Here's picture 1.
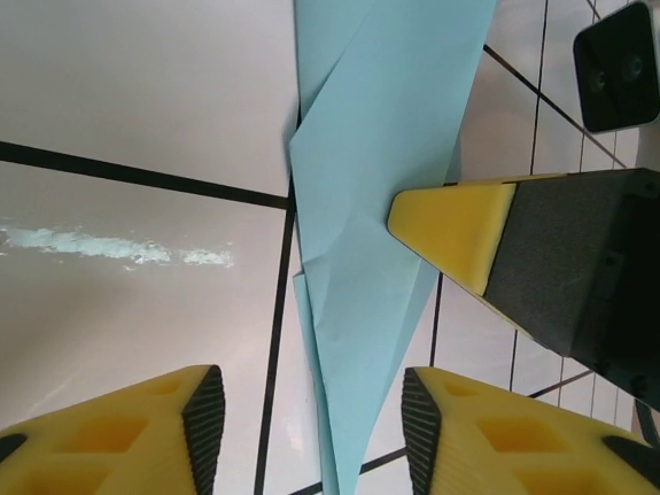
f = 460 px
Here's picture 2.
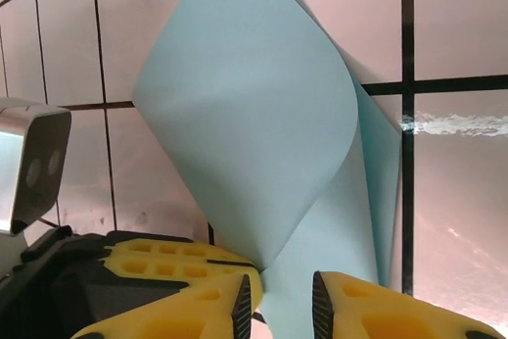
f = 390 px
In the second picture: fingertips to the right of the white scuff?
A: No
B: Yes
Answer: A
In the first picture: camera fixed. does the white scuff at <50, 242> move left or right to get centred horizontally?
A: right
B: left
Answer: A
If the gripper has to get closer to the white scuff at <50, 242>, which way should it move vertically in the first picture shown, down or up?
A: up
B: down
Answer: A
